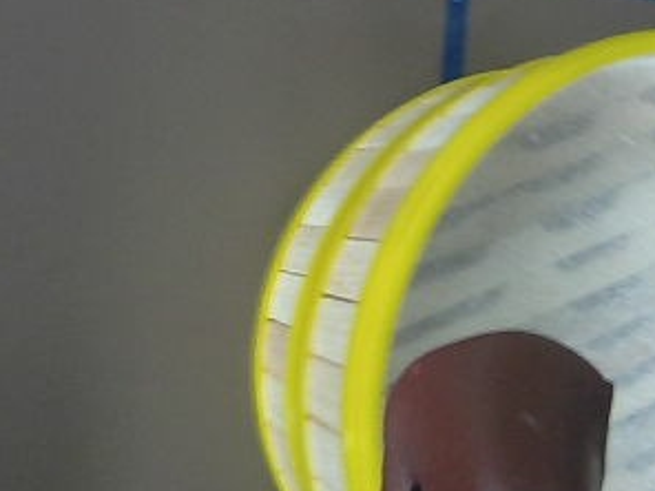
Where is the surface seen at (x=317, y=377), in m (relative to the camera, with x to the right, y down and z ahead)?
(-0.003, 0.039, 0.307)

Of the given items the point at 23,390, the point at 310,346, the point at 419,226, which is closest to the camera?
the point at 419,226

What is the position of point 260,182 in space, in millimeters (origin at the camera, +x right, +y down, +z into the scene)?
(-25, -23, 381)

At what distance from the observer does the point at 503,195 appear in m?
0.31

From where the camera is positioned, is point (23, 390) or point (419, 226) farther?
point (23, 390)

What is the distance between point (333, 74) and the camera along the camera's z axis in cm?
38.7

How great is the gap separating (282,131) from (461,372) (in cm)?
25.0

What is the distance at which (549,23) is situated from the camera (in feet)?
1.35

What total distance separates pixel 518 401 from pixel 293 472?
0.21 m

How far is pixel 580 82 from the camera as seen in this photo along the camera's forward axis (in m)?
0.31

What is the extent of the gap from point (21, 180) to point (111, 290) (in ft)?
0.16

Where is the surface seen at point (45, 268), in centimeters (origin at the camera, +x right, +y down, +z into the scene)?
(-9.7, 0.8, 36.3)

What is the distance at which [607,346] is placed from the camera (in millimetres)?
327

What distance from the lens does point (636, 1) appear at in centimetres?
42.2

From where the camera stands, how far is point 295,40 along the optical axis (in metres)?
0.38

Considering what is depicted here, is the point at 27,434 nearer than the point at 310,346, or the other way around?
the point at 310,346

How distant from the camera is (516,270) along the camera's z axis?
31.8 centimetres

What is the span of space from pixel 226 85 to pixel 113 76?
1.57 inches

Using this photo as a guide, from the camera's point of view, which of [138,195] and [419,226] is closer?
[419,226]

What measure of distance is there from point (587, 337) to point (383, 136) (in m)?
0.10

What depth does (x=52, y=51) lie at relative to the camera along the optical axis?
360 millimetres

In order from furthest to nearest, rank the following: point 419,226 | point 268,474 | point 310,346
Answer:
point 268,474, point 310,346, point 419,226

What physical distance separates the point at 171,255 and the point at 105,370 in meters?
0.05
